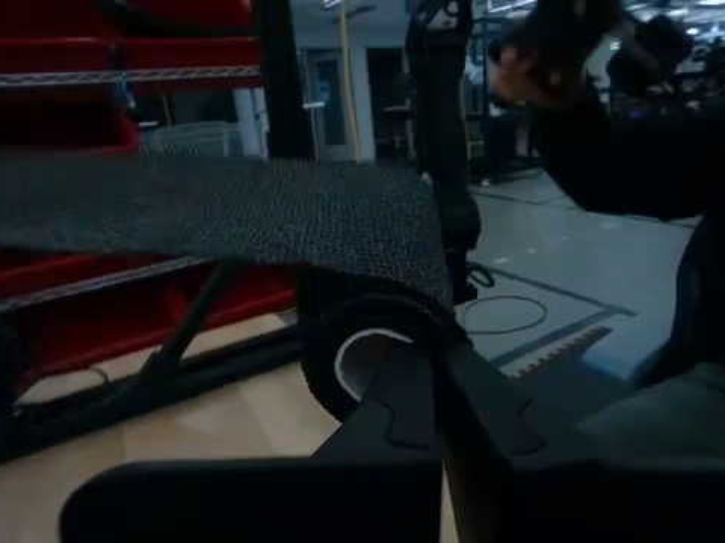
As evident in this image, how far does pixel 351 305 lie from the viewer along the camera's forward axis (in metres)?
0.10

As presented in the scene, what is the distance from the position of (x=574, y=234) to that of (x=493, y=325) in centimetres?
175.1

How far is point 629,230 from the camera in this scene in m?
3.75

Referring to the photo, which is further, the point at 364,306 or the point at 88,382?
the point at 88,382

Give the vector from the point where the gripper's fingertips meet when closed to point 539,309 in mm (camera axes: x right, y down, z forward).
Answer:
(927, 185, 2432)

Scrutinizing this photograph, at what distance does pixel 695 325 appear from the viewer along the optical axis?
776mm

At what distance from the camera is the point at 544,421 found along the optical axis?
0.07 metres

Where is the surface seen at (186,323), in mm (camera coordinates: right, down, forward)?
(-206, 62, 590)

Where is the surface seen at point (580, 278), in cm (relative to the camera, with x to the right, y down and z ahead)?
(133.5, 4.1, 290.2)

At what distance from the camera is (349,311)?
0.10m

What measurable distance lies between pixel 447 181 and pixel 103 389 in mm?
521

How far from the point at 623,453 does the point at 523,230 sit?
364.6 cm

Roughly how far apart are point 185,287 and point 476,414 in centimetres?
210.2

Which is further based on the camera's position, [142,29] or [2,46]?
[142,29]

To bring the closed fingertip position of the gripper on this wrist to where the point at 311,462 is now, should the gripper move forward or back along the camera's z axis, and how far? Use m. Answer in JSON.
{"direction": "back", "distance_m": 0.072}

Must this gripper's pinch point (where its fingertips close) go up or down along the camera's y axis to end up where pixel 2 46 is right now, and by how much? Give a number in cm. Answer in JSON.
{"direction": "up", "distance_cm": 68.7}

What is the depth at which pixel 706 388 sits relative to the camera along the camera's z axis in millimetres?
695

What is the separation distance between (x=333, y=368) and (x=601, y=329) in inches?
96.63

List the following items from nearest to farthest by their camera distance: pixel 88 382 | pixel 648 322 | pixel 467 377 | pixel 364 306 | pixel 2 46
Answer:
pixel 467 377, pixel 364 306, pixel 88 382, pixel 648 322, pixel 2 46

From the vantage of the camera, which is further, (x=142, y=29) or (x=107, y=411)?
(x=142, y=29)

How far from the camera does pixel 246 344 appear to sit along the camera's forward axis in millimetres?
684

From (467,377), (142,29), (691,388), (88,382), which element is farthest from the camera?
(142,29)

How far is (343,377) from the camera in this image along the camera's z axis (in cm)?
10.7

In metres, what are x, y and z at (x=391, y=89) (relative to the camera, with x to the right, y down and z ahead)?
(0.349, -2.121, 5.700)

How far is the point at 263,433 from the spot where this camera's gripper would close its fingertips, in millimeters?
460

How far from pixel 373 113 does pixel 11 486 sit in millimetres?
5587

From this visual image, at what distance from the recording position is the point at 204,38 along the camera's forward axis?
1816 mm
